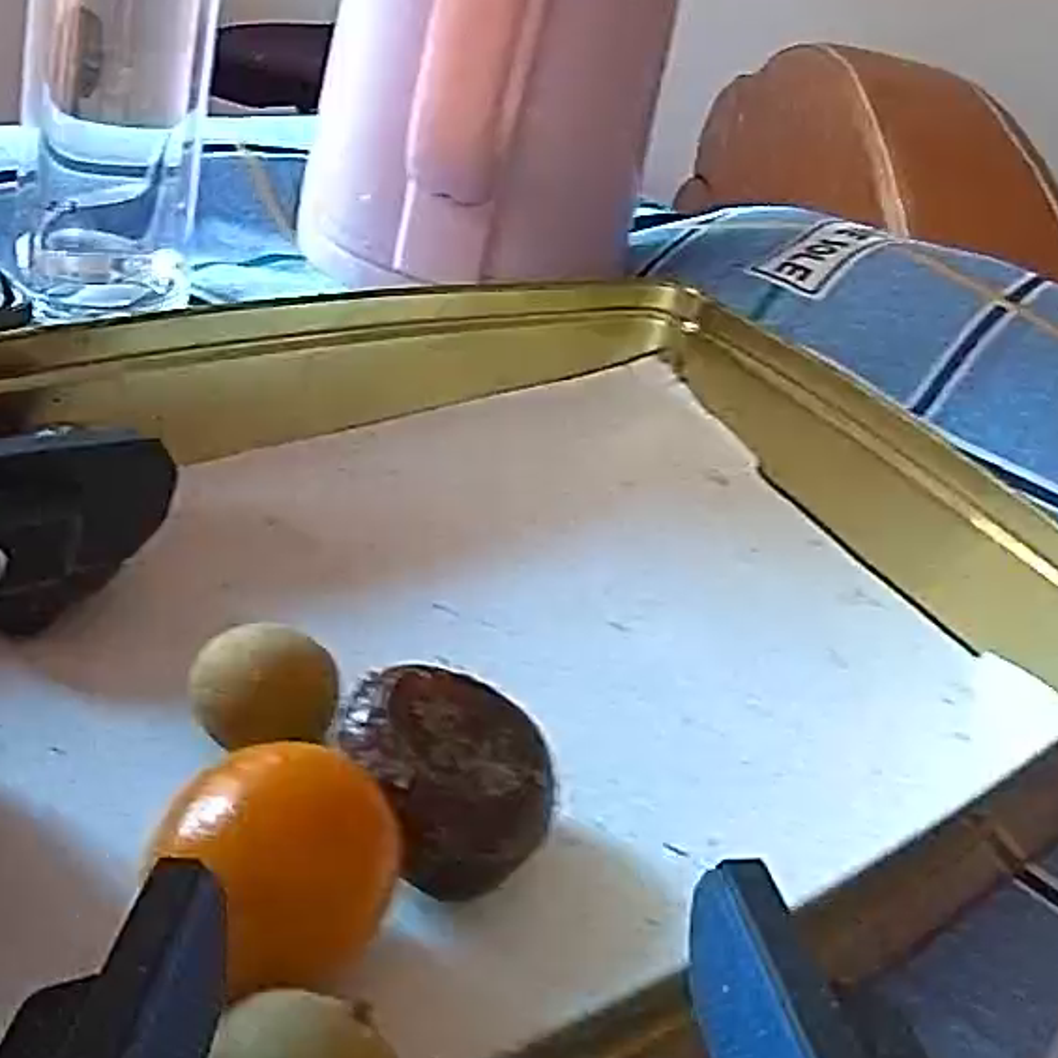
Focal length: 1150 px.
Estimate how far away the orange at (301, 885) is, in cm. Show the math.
Real size: about 3.5 cm
Edge pixels: (227, 759), (346, 961)
Size in pixels = sqrt((346 - 227)^2 + (961 - 759)^2) = 234 px
Depth = focal length * real size / size in pixels = 1150 * 3.5 / 234 = 17.2 cm
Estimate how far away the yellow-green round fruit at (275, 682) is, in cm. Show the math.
Real size: about 2.7 cm
Edge pixels: (190, 692), (337, 676)
Size in pixels = sqrt((337 - 190)^2 + (692 - 676)^2) = 148 px
Depth = focal length * real size / size in pixels = 1150 * 2.7 / 148 = 21.0 cm
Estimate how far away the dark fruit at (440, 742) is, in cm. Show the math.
Real size: about 4.0 cm
Edge pixels: (400, 665), (510, 876)
Size in pixels = sqrt((510 - 400)^2 + (876 - 665)^2) = 238 px
Depth = focal length * real size / size in pixels = 1150 * 4.0 / 238 = 19.3 cm
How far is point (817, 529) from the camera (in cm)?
31.8
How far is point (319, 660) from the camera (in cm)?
20.8
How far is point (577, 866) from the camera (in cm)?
20.5
